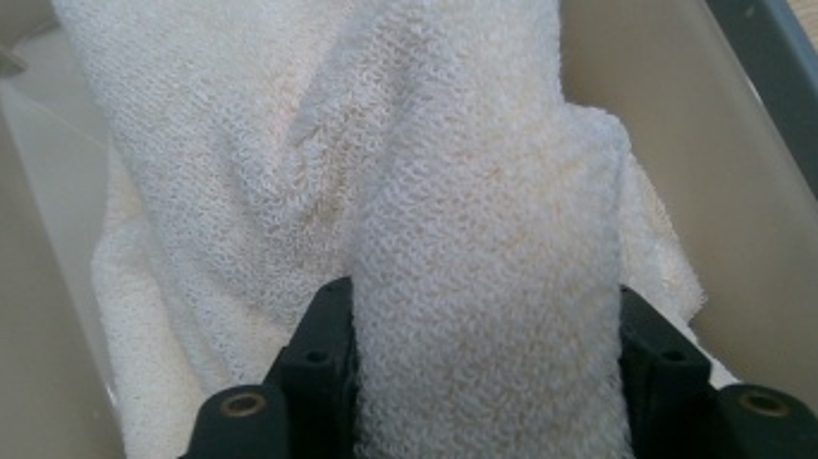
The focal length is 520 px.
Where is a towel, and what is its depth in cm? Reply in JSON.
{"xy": [352, 139], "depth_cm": 9.2}
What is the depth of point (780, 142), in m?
0.109
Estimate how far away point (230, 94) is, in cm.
9.9
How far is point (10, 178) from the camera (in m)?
0.164
